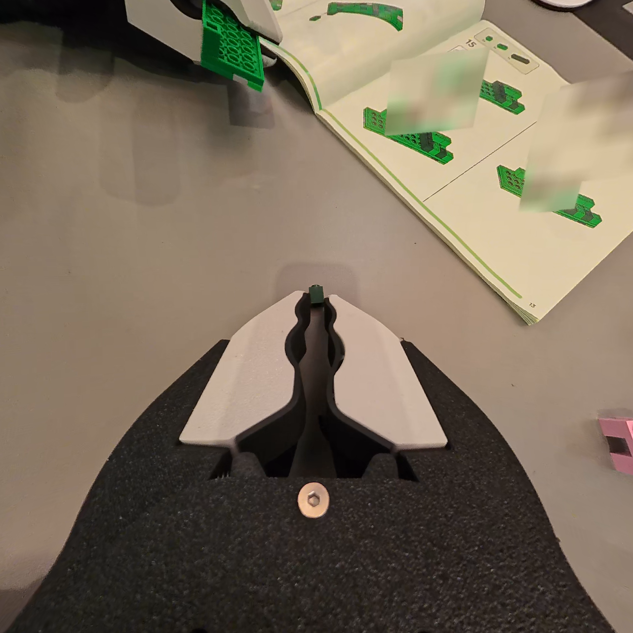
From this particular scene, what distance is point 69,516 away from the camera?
0.120 meters

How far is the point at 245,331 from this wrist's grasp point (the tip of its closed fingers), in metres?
0.054

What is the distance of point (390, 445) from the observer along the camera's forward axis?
0.205 ft

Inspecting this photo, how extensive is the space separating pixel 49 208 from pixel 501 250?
27.9 cm

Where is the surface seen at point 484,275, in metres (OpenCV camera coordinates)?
(0.099, -0.024, 0.156)

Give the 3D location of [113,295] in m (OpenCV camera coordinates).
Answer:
(-0.115, -0.012, 0.150)

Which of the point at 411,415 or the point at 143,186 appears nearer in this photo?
the point at 411,415

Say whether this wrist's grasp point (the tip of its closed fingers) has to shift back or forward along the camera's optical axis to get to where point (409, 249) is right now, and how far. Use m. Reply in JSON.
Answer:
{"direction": "forward", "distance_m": 0.020}

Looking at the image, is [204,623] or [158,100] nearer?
[204,623]

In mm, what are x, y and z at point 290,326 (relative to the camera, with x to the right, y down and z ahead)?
(-10, 4, 101)

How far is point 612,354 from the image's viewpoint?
148 mm

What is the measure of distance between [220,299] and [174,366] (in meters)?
0.043

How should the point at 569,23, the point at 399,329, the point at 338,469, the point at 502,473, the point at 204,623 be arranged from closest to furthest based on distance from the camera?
the point at 204,623, the point at 502,473, the point at 338,469, the point at 399,329, the point at 569,23

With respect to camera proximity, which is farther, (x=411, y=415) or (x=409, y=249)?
(x=409, y=249)

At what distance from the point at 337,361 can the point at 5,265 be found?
0.199 m

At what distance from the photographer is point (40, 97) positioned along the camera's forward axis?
7.44 inches

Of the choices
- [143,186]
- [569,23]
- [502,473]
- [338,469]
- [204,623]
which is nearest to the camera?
[204,623]

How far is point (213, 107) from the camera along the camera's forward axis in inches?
7.53

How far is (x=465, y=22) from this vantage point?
0.215 metres

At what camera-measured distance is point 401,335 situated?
5.83 inches

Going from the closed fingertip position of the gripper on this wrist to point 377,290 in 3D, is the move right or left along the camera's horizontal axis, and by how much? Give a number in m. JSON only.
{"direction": "right", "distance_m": 0.036}

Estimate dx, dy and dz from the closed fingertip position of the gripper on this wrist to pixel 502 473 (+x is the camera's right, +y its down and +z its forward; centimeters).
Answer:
(4.0, 4.3, -8.6)

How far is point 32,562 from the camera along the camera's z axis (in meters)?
0.115

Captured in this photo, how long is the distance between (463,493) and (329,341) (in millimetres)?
90

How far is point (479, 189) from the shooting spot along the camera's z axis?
6.87 inches

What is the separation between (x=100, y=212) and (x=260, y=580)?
205 mm

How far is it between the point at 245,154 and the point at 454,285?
161 millimetres
